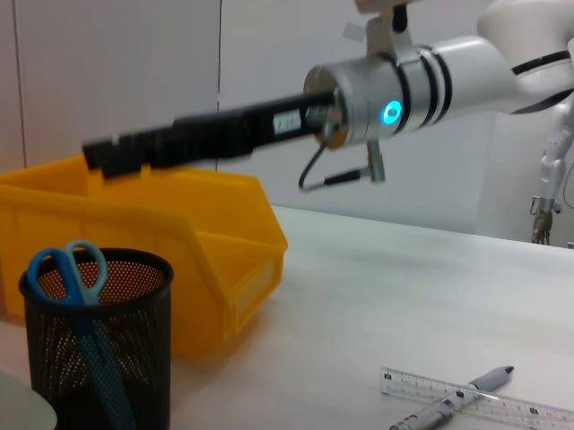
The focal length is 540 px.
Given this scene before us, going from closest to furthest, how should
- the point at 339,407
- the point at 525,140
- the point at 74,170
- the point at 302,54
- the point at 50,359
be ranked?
the point at 50,359, the point at 339,407, the point at 74,170, the point at 302,54, the point at 525,140

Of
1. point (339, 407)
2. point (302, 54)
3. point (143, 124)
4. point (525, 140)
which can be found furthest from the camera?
point (525, 140)

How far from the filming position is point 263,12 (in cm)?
78.0

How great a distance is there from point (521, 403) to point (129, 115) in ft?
1.562

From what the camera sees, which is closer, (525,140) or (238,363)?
(238,363)

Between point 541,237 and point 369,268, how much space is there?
6.401 feet

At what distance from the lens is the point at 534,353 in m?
0.469

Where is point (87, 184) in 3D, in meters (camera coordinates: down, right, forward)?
(-0.032, -0.191, 0.544)

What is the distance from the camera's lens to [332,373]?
0.419 m

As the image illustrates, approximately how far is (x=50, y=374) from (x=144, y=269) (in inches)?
3.24

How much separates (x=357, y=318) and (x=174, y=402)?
0.654 ft

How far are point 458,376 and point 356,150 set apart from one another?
438 millimetres

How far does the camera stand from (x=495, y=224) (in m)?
2.505

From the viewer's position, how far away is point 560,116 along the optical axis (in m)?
2.103

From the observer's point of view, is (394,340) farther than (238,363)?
Yes

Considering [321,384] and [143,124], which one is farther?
[143,124]

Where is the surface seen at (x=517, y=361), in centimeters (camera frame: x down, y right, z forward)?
(11.9, 19.5, 45.4)

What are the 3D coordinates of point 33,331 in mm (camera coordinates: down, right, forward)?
(61, -132, 295)

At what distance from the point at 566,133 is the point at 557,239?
1.510 ft

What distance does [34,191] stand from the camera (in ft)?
1.349

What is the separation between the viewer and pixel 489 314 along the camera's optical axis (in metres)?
0.534

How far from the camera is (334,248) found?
0.688m

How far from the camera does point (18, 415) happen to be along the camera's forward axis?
0.881 feet
